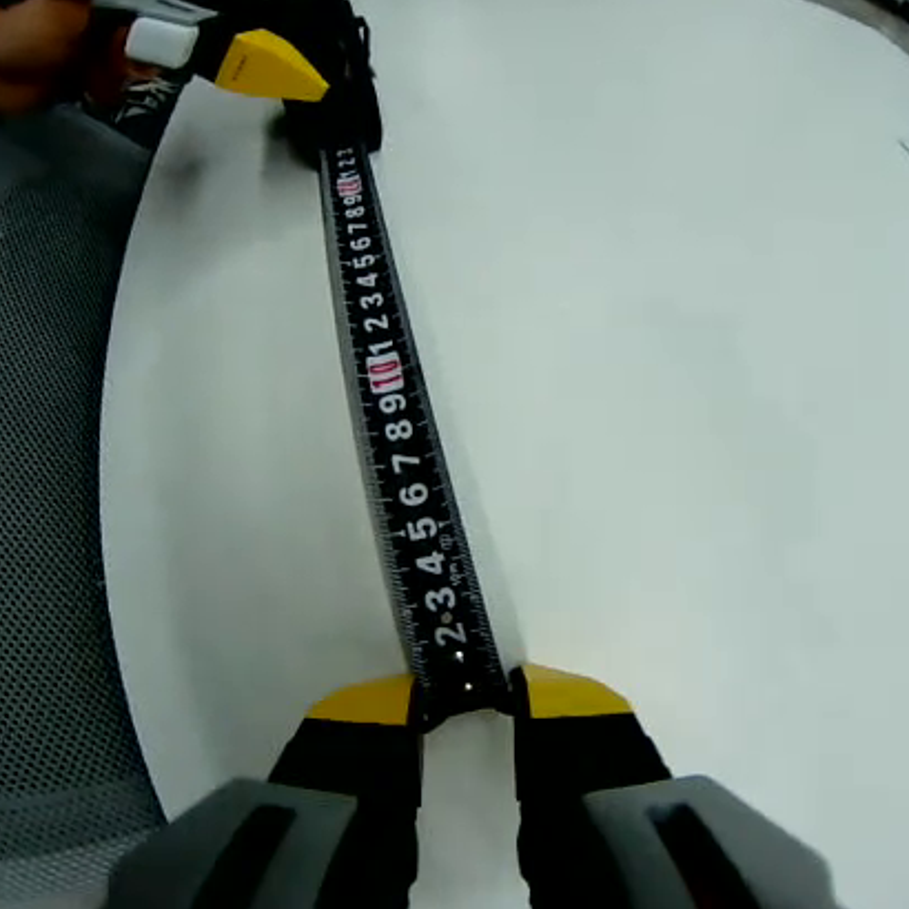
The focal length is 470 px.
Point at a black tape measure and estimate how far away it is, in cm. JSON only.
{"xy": [431, 579], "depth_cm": 12.4}
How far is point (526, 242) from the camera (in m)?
0.173
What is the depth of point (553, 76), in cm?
21.4
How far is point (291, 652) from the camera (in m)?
0.134
